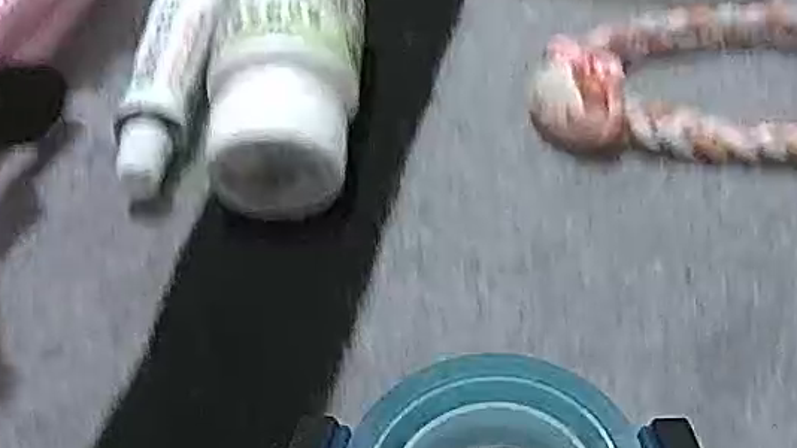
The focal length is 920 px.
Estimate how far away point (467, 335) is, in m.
0.152
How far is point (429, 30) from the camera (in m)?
0.199
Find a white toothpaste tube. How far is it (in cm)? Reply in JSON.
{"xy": [167, 75], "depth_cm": 17.9}
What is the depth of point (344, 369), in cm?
14.9
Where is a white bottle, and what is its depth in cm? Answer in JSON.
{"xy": [291, 21], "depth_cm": 16.3}
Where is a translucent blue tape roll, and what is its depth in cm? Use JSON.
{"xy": [466, 405], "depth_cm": 11.2}
